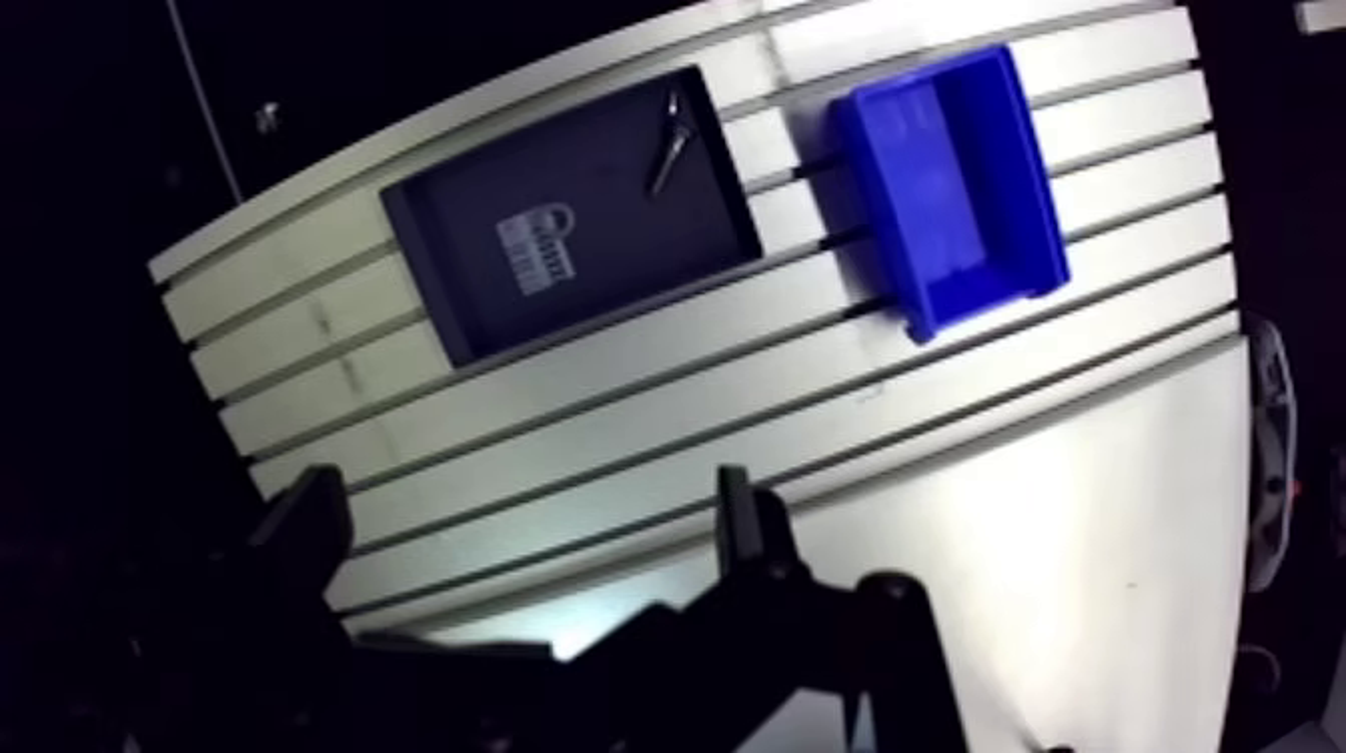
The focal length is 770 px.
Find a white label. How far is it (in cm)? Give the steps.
Location: (535, 231)
Edge pixels: (529, 209), (559, 281)
Span in the image = √((559 - 529)² + (281 - 209)²) = 78 px
Real span ≈ 5.0 cm
Depth = focal length × real span / span in the image = 770 × 5.0 / 78 = 49.4 cm
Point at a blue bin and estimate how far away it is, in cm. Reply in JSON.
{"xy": [936, 127], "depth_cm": 45.7}
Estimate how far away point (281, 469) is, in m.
0.54
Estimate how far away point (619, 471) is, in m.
0.54
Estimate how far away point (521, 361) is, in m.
0.51
